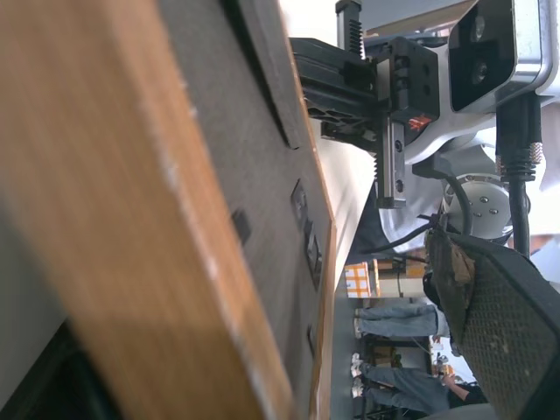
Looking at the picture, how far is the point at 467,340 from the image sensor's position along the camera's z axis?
3.15 inches

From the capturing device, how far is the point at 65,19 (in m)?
0.049

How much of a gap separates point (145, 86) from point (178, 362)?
0.170ft

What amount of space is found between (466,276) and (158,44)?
7.9 centimetres

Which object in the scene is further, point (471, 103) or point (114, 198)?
point (471, 103)

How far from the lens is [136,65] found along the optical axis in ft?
0.174

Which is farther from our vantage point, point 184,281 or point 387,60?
point 387,60

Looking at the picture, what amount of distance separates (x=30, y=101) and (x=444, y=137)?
0.178 metres

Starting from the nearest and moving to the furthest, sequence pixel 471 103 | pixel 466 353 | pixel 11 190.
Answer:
pixel 11 190
pixel 466 353
pixel 471 103

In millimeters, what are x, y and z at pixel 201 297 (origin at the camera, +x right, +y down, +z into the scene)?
(-15, 17, 66)

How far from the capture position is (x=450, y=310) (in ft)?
0.278

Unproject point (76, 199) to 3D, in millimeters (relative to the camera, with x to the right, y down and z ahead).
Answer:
(-34, -2, 58)

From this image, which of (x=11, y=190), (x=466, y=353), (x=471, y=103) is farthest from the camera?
(x=471, y=103)

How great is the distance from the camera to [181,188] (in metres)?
0.060

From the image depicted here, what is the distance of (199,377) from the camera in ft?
0.225

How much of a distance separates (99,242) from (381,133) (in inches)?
5.75

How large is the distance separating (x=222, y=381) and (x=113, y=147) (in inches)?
1.97

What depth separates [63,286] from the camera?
64mm

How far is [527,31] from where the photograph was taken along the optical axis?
0.399 feet

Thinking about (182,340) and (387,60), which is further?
(387,60)

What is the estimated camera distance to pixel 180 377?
0.069 meters

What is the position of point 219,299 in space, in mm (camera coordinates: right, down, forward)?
(-12, 17, 67)
